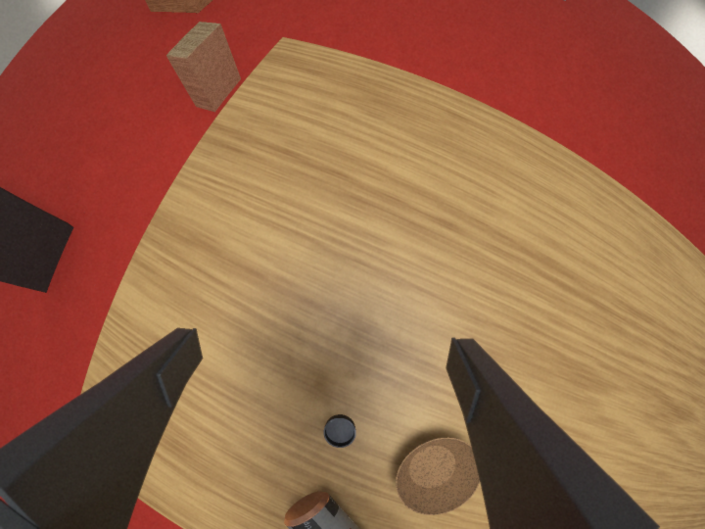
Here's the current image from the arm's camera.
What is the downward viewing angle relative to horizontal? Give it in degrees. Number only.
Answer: 77
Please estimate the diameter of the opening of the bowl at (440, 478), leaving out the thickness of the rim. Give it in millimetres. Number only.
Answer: 81
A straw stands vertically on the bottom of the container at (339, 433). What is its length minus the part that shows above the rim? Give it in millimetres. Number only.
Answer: 12
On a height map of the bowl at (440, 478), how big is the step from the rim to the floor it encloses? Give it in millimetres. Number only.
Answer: 30
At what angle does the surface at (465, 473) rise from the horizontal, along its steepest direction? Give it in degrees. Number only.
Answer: 59
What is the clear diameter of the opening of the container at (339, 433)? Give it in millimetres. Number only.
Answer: 27
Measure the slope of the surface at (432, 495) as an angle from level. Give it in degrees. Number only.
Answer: 58
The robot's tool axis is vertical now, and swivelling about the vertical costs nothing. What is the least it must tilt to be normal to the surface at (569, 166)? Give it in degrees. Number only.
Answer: 0
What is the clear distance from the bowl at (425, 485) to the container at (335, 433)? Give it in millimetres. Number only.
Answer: 49
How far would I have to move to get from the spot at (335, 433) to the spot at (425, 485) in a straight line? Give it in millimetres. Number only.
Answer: 109
